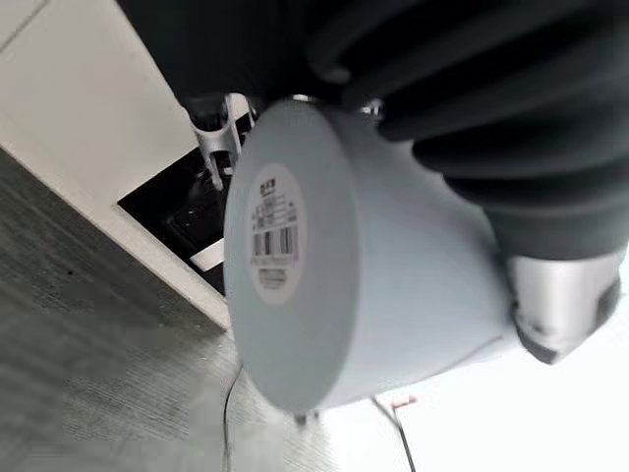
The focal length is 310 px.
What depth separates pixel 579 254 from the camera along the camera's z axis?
0.215ft

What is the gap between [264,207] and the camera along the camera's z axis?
92mm

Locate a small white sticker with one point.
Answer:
[273,239]

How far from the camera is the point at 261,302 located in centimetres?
9.6

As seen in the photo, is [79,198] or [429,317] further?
[79,198]

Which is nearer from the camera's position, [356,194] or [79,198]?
[356,194]

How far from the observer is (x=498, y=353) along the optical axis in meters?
0.091

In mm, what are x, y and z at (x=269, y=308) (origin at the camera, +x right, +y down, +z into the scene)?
(-15, 16, 92)

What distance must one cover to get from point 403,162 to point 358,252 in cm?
2.7

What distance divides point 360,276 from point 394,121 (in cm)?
3.2

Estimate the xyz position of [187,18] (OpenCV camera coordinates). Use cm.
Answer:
(-2.6, -4.7, 6.1)

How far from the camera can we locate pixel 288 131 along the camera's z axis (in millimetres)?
82

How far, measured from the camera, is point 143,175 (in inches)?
33.42

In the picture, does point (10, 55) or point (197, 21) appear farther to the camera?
point (10, 55)

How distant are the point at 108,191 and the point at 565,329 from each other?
1.049 m

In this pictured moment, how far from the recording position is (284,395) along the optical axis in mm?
85

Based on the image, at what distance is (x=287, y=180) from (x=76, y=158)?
39.06 inches

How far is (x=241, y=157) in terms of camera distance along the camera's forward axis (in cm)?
10.3
